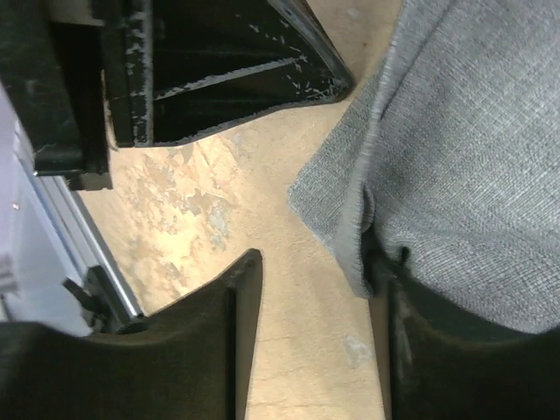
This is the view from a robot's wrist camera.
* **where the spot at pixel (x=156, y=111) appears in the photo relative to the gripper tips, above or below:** above
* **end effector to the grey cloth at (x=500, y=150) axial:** 12 mm
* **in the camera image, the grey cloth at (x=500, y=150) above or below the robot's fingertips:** above
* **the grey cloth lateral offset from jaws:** 61 mm to the right
